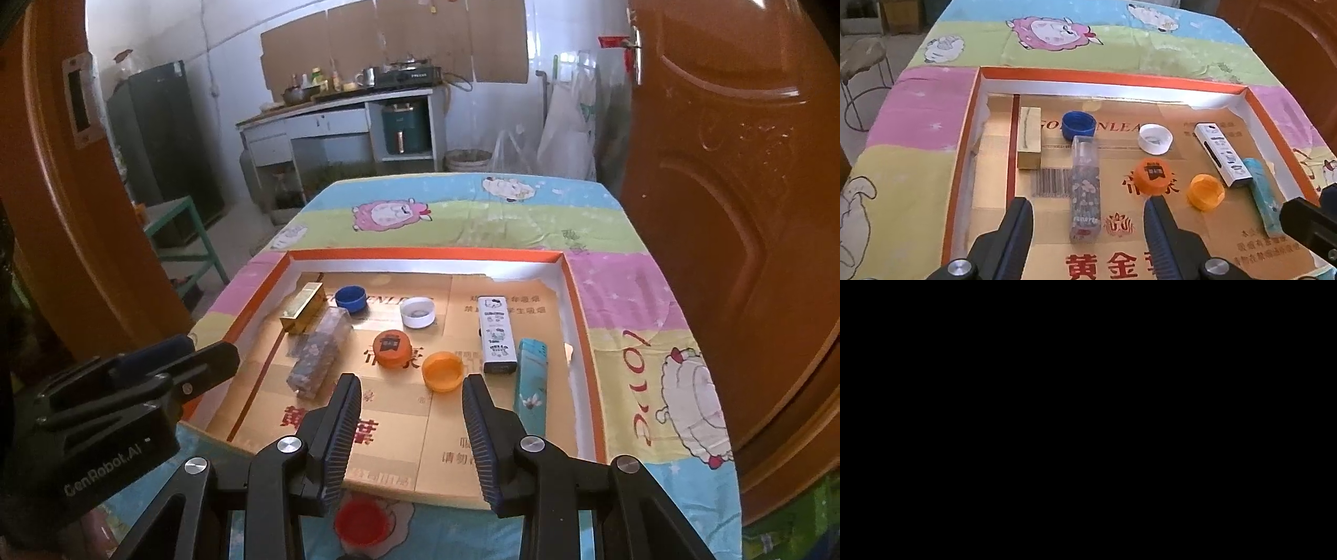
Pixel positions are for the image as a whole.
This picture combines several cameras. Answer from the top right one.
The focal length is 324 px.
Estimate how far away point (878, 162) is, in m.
0.224
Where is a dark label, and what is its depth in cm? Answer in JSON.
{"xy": [1153, 176], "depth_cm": 24.8}
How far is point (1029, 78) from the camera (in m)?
0.309
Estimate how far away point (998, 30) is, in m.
0.425
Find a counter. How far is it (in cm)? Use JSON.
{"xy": [904, 115], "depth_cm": 27.0}
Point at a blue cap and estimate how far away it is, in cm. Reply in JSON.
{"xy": [1079, 123], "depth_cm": 28.7}
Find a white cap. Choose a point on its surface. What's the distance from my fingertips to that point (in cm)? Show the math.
Where the fingertips would meet: pixel (1090, 205), depth ≈ 13.1 cm
White cap: pixel (1155, 138), depth ≈ 28.7 cm
Ahead = object depth - fingertip depth = 28.7 - 13.1 = 15.6 cm
Right of the fingertips ≈ 5.8 cm
Down from the fingertips ≈ -2.0 cm
Total distance = √(ahead² + right² + down²) = √(15.6² + 5.8² + (-2.0)²) = 16.8 cm
